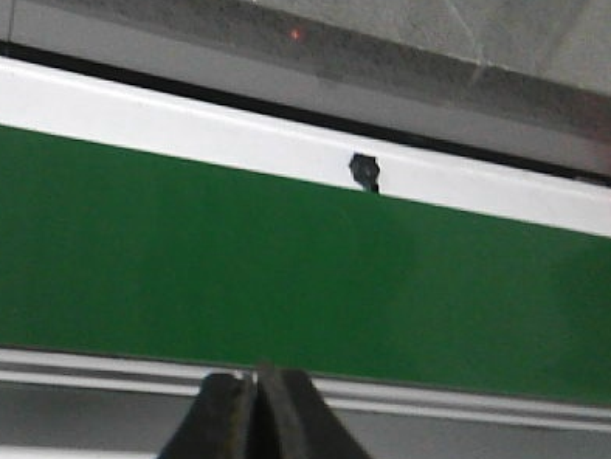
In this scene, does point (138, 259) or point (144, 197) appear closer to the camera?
point (138, 259)

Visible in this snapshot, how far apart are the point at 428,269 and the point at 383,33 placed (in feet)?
0.805

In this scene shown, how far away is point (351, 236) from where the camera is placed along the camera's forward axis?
0.451 meters

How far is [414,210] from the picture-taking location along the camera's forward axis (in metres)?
0.496

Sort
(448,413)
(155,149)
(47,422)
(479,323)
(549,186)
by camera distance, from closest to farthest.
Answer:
1. (47,422)
2. (448,413)
3. (479,323)
4. (155,149)
5. (549,186)

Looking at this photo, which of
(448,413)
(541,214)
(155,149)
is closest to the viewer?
(448,413)

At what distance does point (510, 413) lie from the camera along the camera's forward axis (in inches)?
16.13

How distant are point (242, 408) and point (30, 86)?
51.2 cm

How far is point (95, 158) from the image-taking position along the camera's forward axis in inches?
16.41

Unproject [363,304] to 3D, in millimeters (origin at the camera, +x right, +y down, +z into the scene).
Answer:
(31, 40, 411)

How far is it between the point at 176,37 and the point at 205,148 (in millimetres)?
89

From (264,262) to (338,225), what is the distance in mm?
67

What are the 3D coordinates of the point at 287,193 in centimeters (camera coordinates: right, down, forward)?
(-1.1, -2.2, 46.0)

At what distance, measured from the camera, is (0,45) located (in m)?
0.578

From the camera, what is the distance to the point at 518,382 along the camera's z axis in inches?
16.17

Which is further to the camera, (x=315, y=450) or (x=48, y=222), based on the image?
(x=48, y=222)

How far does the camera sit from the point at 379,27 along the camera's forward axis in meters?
0.627

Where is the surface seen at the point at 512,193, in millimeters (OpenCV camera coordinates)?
(189, -33, 717)

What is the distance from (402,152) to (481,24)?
5.57 inches

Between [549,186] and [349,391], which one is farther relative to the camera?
[549,186]

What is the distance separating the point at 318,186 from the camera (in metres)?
0.476

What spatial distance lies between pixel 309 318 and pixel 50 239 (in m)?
0.134

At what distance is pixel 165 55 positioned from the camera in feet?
1.989
